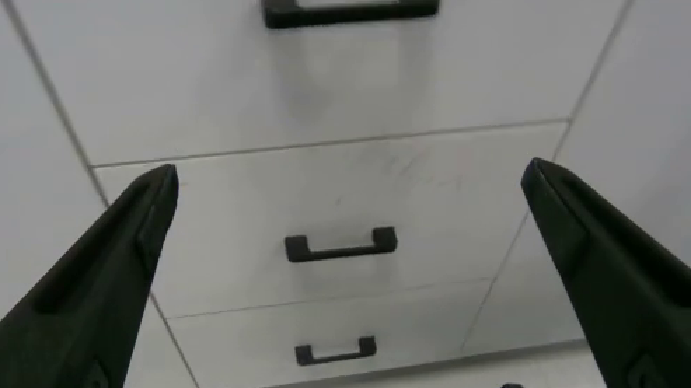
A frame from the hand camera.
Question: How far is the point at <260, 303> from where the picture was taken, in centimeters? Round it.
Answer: The camera sees the point at <260, 303> at a depth of 48 centimeters.

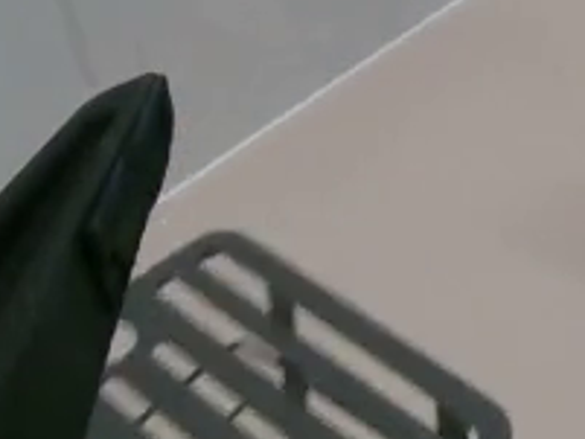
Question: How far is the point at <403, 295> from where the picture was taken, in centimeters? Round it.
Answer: The camera sees the point at <403, 295> at a depth of 60 centimeters.

